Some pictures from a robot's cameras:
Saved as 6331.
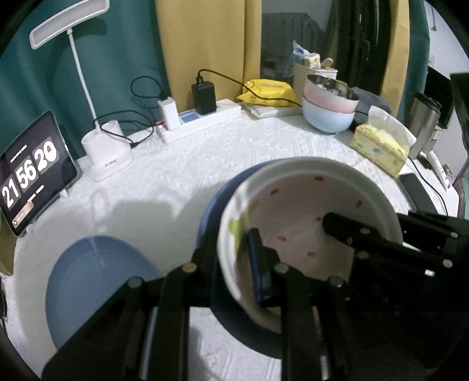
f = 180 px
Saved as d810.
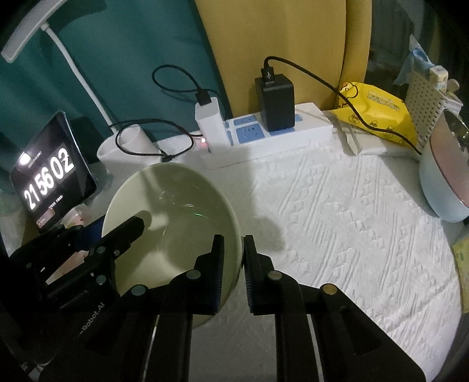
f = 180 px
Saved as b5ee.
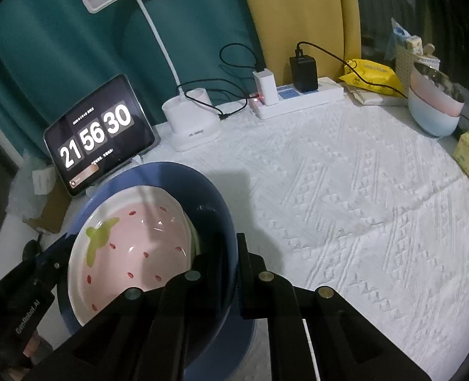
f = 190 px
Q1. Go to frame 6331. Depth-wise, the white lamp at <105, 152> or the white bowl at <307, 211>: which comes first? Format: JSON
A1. {"value": "white bowl"}

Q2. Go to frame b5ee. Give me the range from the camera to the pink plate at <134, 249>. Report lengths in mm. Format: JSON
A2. {"value_mm": 157}

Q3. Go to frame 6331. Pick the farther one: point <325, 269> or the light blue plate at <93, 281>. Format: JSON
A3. {"value": "light blue plate at <93, 281>"}

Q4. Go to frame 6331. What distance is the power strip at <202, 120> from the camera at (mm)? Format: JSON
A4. {"value_mm": 349}

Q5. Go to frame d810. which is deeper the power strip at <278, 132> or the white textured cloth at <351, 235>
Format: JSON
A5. {"value": "power strip"}

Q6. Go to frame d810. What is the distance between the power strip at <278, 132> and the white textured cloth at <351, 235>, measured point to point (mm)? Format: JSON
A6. {"value_mm": 151}

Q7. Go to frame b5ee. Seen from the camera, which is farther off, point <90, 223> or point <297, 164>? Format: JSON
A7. {"value": "point <297, 164>"}

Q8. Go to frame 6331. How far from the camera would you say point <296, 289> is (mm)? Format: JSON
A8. {"value_mm": 61}

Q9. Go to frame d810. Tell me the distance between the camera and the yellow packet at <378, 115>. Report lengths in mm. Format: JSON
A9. {"value_mm": 159}

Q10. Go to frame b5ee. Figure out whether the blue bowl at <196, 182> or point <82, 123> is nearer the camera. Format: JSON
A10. {"value": "blue bowl at <196, 182>"}

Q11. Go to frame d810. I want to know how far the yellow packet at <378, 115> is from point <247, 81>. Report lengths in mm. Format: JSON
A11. {"value_mm": 182}

